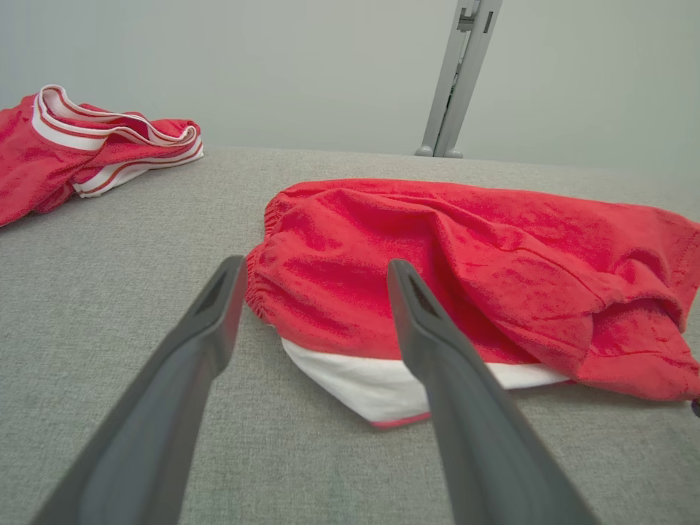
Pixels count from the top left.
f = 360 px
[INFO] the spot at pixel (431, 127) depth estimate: 77.2 centimetres
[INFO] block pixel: no block visible
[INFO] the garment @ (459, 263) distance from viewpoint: 19.9 centimetres
